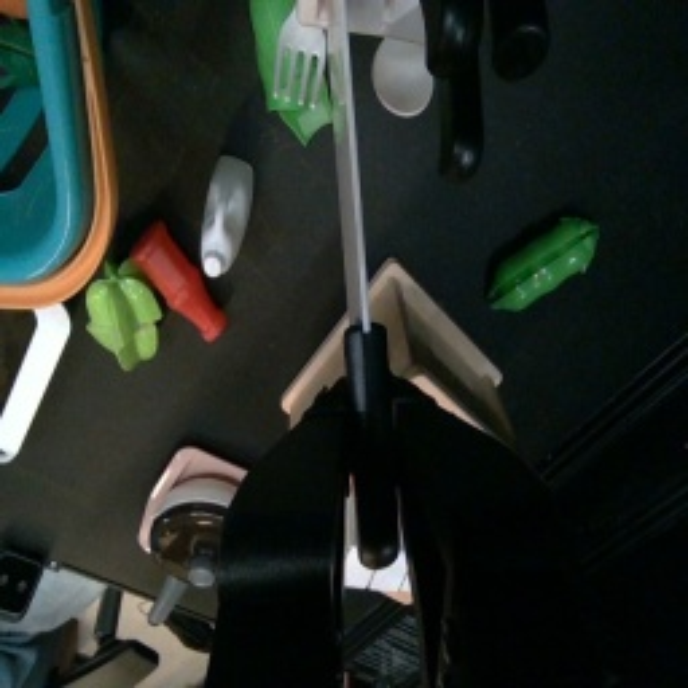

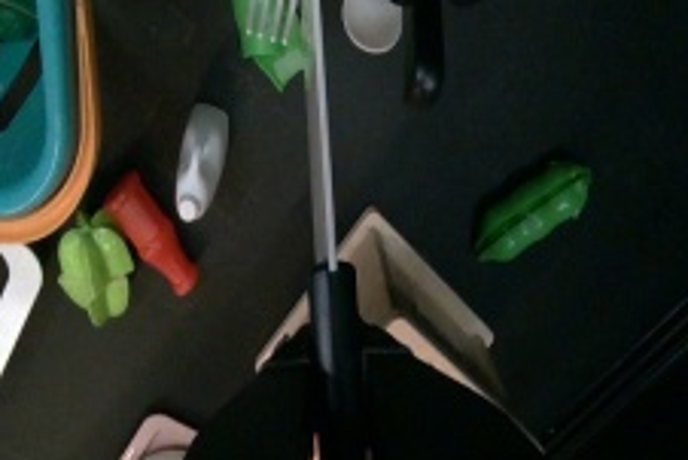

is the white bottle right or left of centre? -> left
